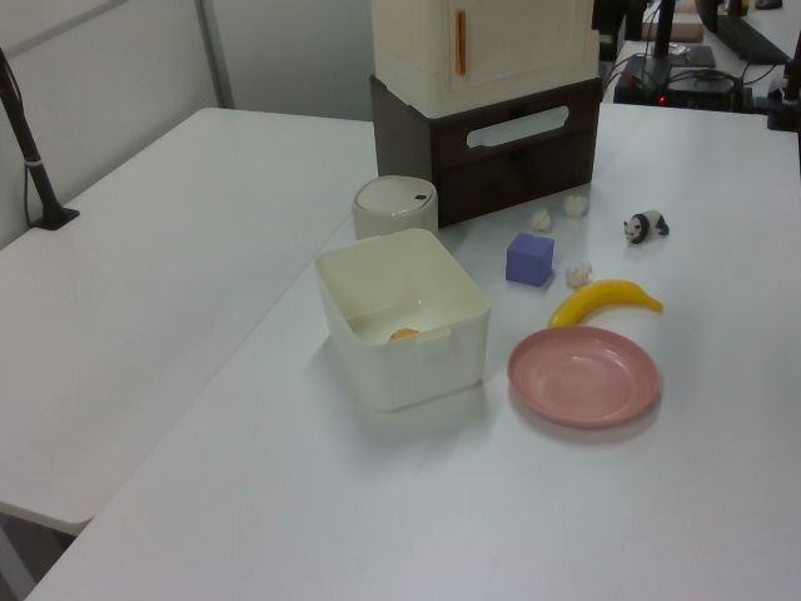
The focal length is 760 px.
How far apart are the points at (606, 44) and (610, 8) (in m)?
0.05
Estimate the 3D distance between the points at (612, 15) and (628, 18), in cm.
12.0
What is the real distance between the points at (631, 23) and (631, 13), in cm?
1.3
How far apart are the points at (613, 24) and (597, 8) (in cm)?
2.9
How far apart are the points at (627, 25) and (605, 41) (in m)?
0.10
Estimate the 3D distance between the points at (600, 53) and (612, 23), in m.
0.05
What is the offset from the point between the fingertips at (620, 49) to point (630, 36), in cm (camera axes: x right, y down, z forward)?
2.2, -2.6, 2.7
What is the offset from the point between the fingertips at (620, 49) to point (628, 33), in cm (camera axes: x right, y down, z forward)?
1.9, -3.1, 2.5
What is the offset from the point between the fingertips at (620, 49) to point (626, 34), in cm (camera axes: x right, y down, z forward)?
1.7, -3.0, 2.8
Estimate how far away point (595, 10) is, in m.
0.94
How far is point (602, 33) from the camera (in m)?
0.97
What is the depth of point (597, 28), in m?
0.95
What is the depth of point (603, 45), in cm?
97.6
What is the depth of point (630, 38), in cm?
105.2
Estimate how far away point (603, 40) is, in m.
0.97
